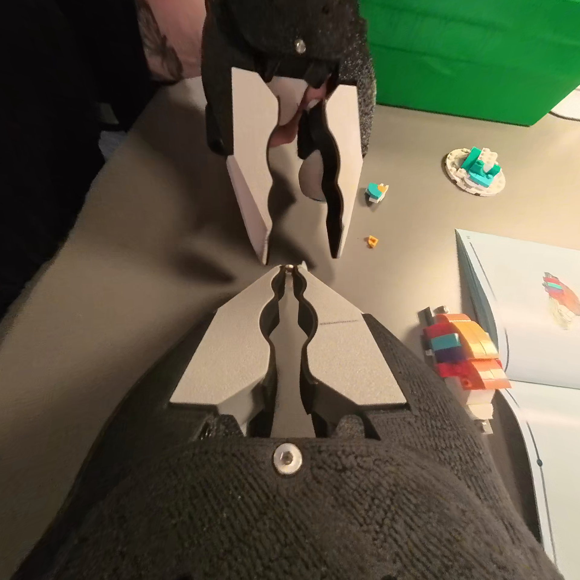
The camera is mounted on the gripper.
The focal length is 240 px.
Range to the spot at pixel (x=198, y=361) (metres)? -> 0.077 metres from the camera.
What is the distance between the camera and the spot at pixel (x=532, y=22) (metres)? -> I'd estimate 0.212 metres.
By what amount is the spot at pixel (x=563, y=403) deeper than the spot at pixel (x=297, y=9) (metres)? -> About 0.034 metres further away.
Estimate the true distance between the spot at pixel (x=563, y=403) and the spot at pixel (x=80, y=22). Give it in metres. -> About 0.421 metres apart.
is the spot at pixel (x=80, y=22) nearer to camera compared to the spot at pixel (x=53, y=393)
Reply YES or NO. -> NO
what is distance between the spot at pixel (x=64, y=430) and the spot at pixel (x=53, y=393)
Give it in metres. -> Just about 0.021 metres.
